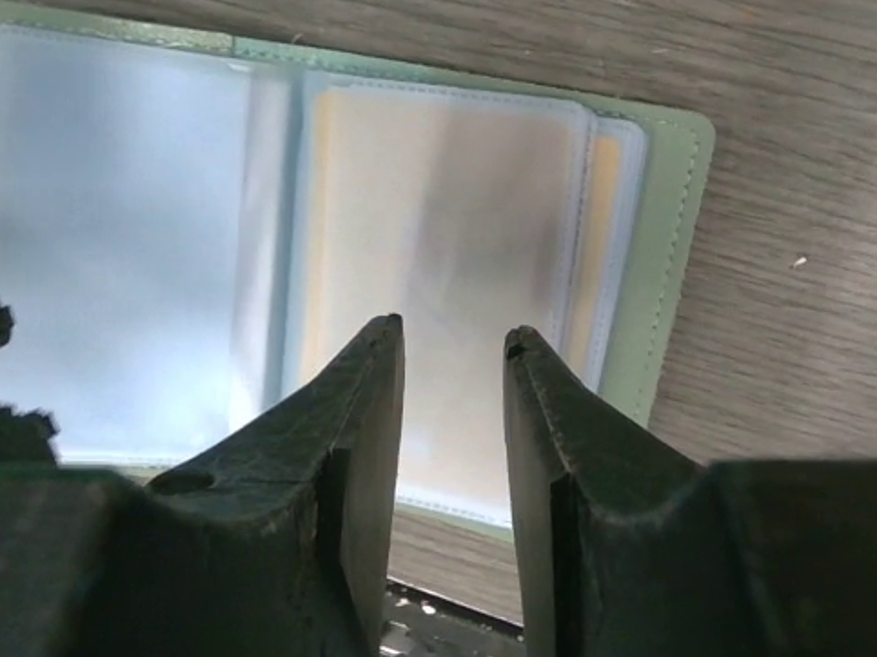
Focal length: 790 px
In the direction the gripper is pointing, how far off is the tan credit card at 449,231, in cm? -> I'd say 2.8 cm.
